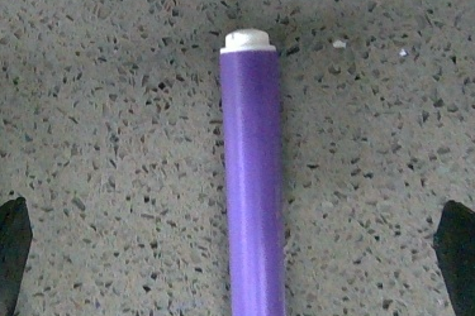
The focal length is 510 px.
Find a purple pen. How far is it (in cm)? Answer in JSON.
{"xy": [250, 76], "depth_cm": 13.2}
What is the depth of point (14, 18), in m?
0.15
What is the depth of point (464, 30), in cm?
13.5
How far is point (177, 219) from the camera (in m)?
0.15
